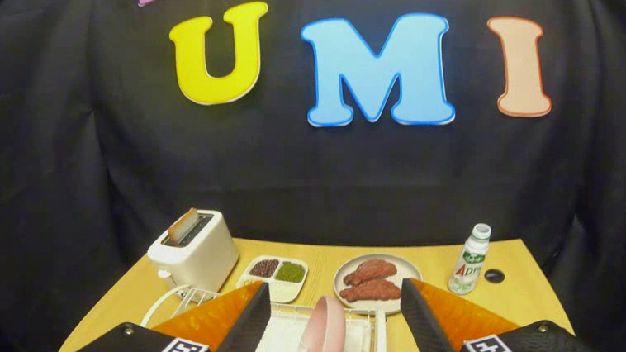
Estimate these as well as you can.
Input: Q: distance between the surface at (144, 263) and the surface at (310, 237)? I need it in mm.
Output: 523
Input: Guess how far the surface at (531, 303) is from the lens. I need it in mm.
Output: 369
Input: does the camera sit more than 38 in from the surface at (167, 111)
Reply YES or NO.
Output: NO.
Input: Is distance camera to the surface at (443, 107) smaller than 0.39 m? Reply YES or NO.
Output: NO.
